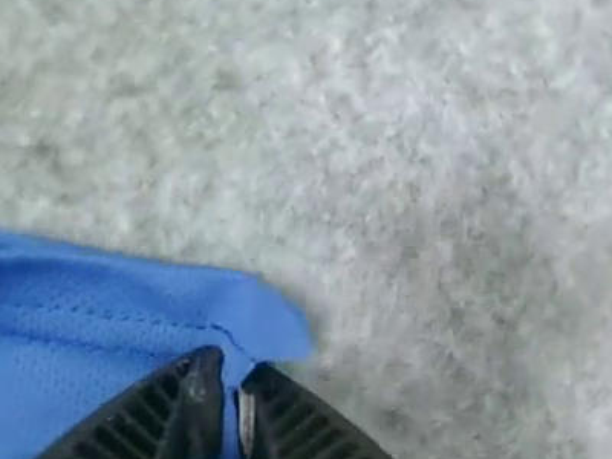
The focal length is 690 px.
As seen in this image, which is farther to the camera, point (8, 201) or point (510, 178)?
point (510, 178)

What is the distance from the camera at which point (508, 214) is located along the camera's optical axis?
0.159 m

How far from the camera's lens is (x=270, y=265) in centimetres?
14.3

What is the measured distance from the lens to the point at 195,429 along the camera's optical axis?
11.7cm

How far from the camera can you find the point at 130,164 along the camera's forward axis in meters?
0.137

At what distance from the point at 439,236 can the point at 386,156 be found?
0.82 inches

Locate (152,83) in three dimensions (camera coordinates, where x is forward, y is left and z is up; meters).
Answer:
(0.139, 0.031, 0.029)

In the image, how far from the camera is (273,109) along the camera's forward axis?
145mm

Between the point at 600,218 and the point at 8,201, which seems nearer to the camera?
the point at 8,201

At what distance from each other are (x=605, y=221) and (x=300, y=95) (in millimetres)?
77

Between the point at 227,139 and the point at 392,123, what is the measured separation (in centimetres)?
3.6

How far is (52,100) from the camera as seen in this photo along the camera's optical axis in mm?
134

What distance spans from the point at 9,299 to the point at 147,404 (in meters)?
0.032

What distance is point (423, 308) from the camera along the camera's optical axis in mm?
151

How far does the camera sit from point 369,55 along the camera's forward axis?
0.152 metres

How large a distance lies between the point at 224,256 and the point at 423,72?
6.0 centimetres

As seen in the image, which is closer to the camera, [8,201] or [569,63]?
[8,201]

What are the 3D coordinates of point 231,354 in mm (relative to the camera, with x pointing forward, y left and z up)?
(130, 14, -24)

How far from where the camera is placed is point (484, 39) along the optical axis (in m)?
0.160

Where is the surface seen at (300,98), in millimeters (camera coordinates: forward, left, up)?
(147, 1, 28)

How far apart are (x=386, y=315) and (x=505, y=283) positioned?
0.029m
